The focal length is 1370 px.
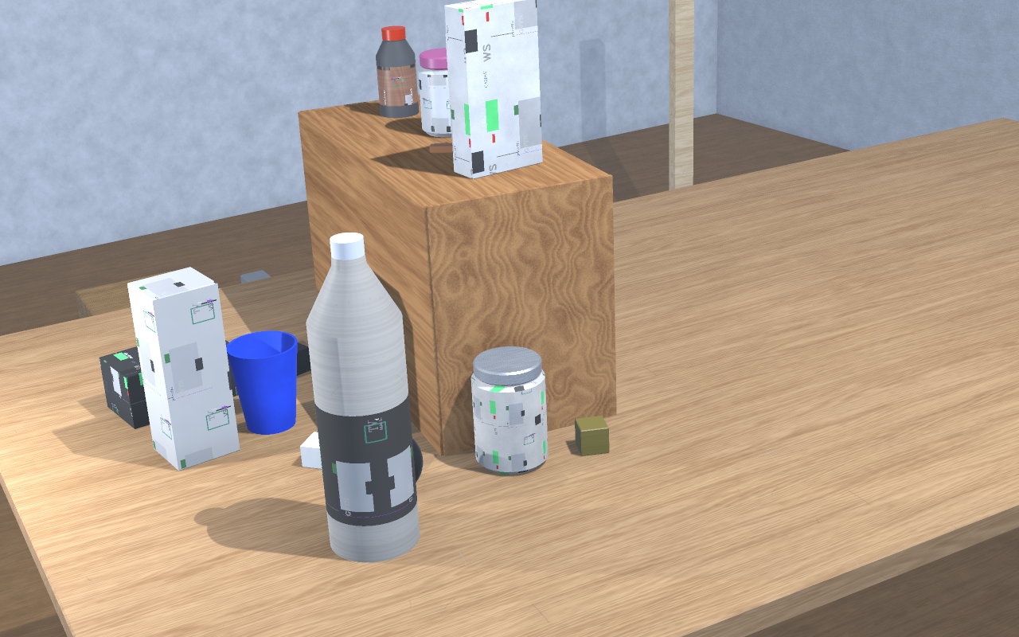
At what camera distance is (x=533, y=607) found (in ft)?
4.007

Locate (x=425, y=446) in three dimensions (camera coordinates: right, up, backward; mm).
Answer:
(-93, -142, -1519)

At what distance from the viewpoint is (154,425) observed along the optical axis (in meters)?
1.517

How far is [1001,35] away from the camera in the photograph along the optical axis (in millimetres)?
4830

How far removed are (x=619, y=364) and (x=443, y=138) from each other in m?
0.353

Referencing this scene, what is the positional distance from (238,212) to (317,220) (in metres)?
3.440

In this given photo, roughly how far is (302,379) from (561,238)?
16.71 inches

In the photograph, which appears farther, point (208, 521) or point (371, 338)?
point (208, 521)

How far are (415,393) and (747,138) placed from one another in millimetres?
4514

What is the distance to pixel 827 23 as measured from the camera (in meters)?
5.536

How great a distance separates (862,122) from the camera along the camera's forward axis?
5500mm

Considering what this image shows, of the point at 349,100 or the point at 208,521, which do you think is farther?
the point at 349,100

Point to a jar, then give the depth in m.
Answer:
(509,410), 1.415 m

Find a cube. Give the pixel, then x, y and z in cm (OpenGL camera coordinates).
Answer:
(591, 435), at (8.9, -12.6, -147.3)

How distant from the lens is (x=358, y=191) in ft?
5.248

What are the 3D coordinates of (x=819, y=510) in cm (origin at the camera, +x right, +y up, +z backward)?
(30.6, -19.0, -135.3)

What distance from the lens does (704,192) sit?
234.0 centimetres

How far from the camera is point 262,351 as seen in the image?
1591 millimetres
